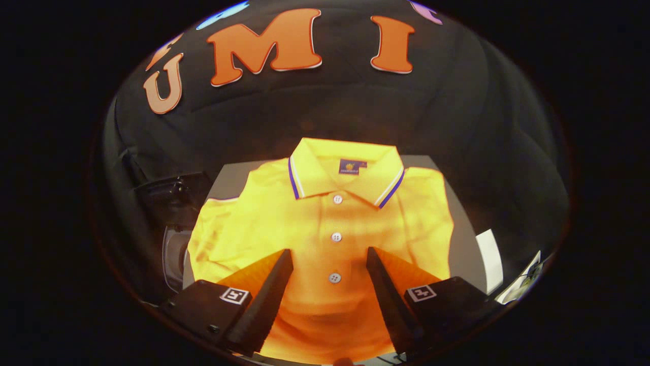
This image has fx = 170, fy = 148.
As far as I can tell, the spot at pixel (391, 122) is 594 mm from the camera.
The camera is separated from the spot at pixel (432, 98) by 500 mm.
The distance between the lens and the spot at pixel (441, 161) is 800 mm.
The depth of the spot at pixel (300, 91) is 455 mm.
Of the spot at pixel (321, 124) and the spot at pixel (257, 72), the one in front from the camera's view is the spot at pixel (257, 72).
The vector from the spot at pixel (441, 161) to the spot at pixel (304, 65) has a length of 883 mm.
The distance separating the spot at pixel (321, 124) and the spot at pixel (300, 91) is roughly 165 mm.
